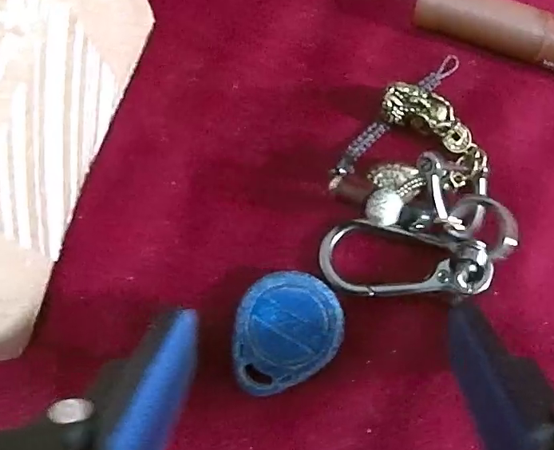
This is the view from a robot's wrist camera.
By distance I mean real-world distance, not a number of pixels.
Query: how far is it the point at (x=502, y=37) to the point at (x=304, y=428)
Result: 12.2 centimetres
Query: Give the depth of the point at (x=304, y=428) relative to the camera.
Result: 11.6 centimetres
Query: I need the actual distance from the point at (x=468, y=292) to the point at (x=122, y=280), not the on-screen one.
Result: 9.2 centimetres
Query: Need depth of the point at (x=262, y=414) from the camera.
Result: 11.8 centimetres
